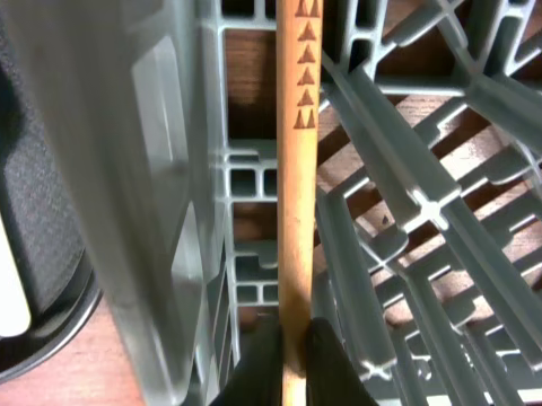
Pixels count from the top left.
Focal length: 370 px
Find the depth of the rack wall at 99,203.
2.1 in

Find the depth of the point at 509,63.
4.9 in

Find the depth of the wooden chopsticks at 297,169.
3.0 in

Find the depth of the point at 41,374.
10.1 in

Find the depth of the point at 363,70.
4.8 in

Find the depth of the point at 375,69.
5.3 in

